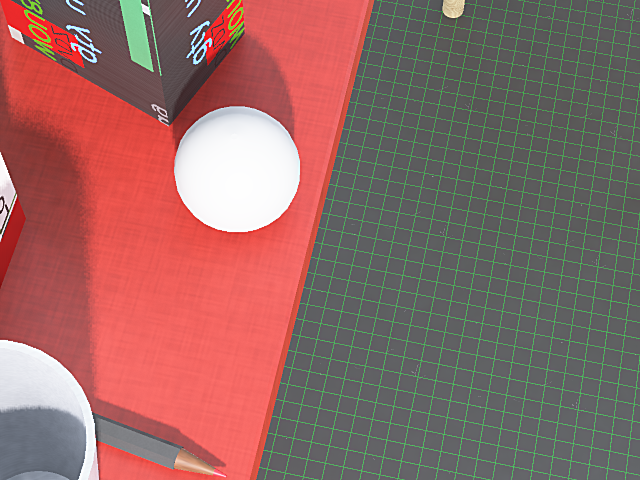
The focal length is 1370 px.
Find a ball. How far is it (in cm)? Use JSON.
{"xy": [237, 169], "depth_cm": 58.9}
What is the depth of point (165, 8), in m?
0.591
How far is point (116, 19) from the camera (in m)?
0.602
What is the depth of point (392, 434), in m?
1.560
